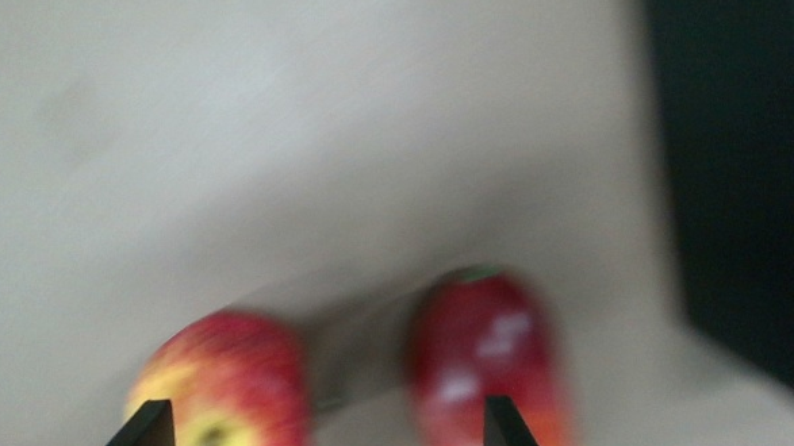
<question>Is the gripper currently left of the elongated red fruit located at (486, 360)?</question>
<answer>yes</answer>
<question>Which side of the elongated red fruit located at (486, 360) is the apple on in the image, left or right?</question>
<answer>left</answer>
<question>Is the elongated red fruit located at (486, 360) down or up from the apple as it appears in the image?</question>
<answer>up</answer>
